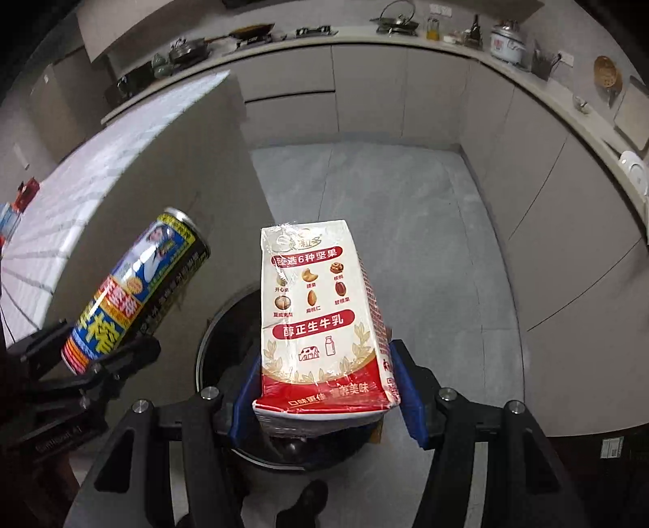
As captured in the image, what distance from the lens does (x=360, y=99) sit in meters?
1.266

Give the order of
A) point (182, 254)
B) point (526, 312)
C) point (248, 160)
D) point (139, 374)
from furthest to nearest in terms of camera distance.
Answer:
1. point (526, 312)
2. point (248, 160)
3. point (139, 374)
4. point (182, 254)

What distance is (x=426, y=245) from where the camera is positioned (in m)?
1.136

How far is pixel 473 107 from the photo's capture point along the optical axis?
3.404ft

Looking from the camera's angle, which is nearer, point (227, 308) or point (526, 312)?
point (227, 308)

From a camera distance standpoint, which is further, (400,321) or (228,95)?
(400,321)

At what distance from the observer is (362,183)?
1375 millimetres

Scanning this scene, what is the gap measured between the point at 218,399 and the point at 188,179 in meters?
0.409

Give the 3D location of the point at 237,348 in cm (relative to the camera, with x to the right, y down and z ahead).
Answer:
(-14.6, 11.1, 37.7)

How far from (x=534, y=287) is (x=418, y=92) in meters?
1.278

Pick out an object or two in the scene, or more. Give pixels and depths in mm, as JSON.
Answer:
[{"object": "carton", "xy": [323, 317], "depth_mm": 109}]

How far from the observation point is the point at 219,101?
14.16 inches

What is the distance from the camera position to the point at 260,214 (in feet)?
2.295

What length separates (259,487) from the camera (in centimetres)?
70.1

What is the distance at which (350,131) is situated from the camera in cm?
151.0

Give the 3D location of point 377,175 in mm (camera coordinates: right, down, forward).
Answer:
(304, -638, 1401)

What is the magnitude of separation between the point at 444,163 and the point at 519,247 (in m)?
0.863

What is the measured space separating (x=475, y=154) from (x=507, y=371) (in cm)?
123.4
